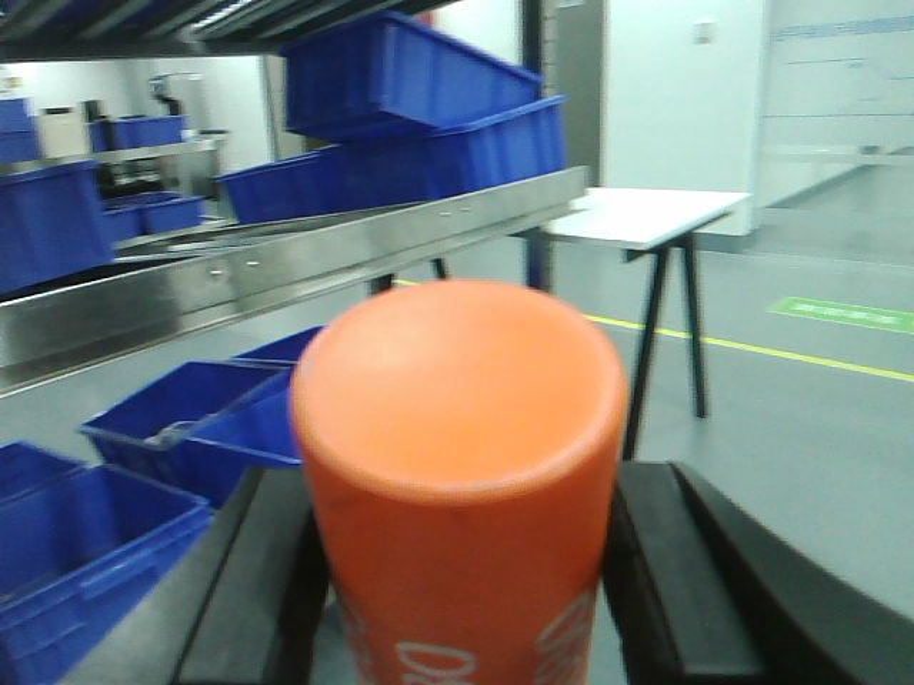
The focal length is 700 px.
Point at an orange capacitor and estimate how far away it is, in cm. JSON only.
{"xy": [460, 457], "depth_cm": 7.6}
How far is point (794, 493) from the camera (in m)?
2.220
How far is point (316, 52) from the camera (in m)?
1.293
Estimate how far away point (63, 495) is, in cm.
149.9
